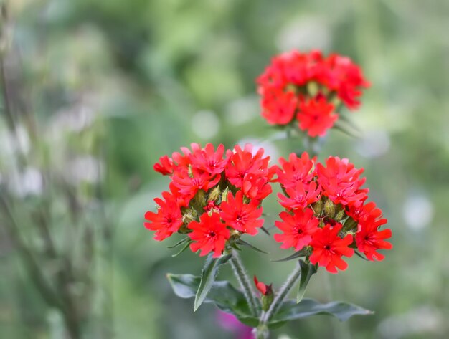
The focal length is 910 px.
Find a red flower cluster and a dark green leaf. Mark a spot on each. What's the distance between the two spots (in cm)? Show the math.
Red flower cluster: pixel (212, 195), depth: about 36.9 cm
Dark green leaf: pixel (316, 309), depth: about 39.6 cm
Difference across the image: about 6.7 cm
Depth difference = 39.6 - 36.9 = 2.7 cm
Total distance = sqrt(difference across the image^2 + depth difference^2) = sqrt(6.7^2 + 2.7^2) = 7.2 cm
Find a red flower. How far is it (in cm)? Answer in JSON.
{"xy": [295, 88], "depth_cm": 47.8}
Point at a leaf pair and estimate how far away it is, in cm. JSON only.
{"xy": [242, 307], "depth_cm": 40.0}
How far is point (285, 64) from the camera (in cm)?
47.8
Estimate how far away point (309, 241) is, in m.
0.34
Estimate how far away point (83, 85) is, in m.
0.56
